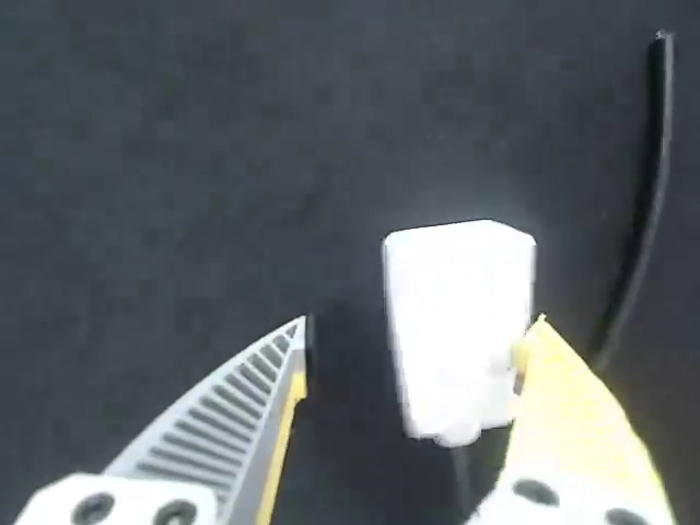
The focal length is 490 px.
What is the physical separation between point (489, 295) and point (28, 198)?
0.425 feet

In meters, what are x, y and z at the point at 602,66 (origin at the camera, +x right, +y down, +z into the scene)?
(0.078, -0.060, 0.152)

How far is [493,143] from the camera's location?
0.152m

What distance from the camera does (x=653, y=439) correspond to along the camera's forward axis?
0.164 metres

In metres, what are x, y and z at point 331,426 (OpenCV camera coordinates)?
(-0.005, 0.052, 0.156)

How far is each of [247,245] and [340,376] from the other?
0.163 feet

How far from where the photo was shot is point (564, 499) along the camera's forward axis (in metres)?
0.075

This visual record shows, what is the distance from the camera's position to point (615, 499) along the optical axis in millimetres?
75

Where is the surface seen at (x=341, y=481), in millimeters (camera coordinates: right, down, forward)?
(-2, 70, 157)

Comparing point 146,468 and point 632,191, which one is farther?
point 632,191

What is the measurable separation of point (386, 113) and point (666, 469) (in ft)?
0.491

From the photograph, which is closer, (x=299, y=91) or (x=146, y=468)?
(x=146, y=468)

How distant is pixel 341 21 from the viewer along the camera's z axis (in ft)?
0.470

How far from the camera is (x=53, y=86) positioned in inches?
5.37

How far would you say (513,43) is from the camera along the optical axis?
14.9 cm

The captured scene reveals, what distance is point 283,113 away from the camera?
0.474ft

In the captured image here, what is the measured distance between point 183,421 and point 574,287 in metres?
0.124

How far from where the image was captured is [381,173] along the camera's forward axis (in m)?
0.149

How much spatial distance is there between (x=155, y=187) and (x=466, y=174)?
0.092 meters

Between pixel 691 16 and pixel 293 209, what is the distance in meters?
0.138

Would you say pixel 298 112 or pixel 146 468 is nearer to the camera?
pixel 146 468
